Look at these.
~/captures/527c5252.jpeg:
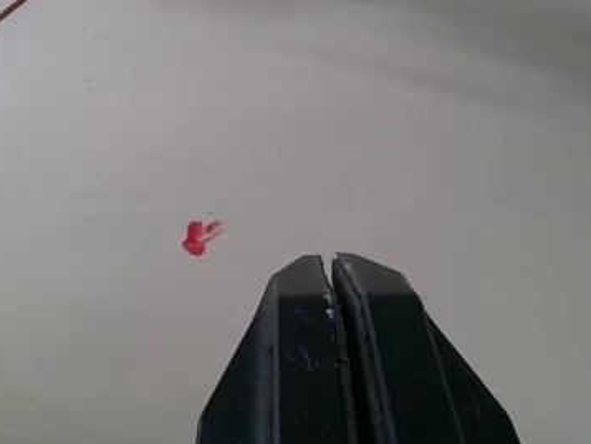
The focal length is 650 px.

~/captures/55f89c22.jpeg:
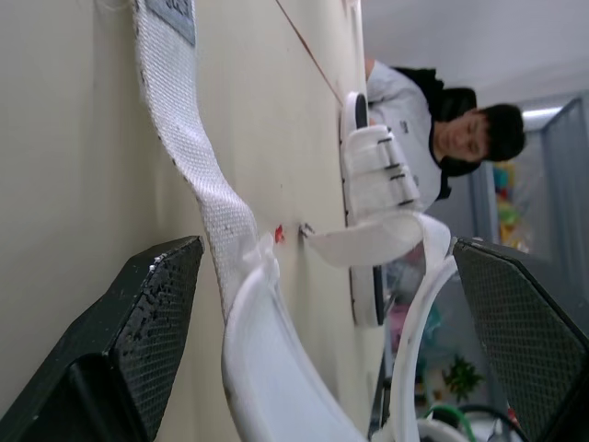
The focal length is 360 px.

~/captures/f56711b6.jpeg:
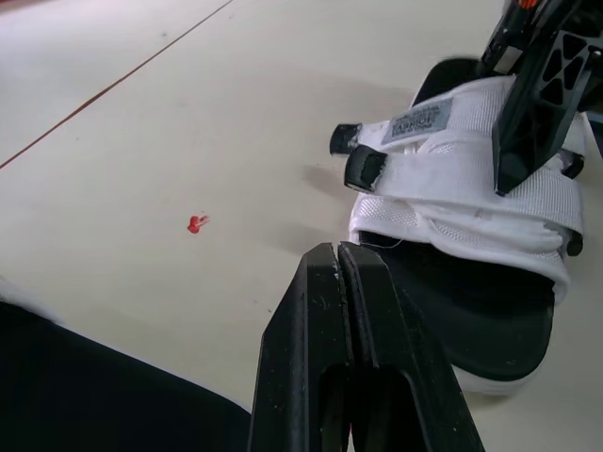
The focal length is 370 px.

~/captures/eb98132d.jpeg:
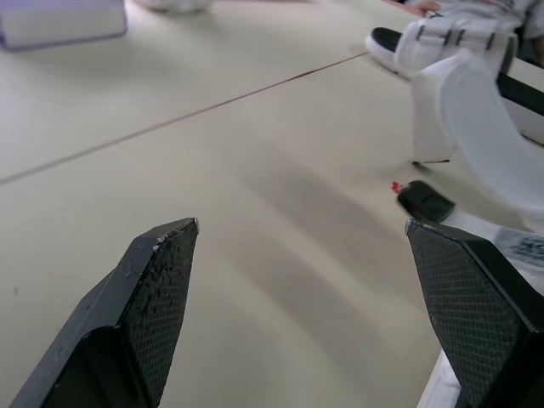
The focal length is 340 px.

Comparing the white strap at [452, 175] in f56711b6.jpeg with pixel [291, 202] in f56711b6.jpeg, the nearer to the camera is the white strap at [452, 175] in f56711b6.jpeg.
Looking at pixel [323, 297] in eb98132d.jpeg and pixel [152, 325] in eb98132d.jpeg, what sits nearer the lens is pixel [152, 325] in eb98132d.jpeg.
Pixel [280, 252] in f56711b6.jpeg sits 19.2 cm from the camera.
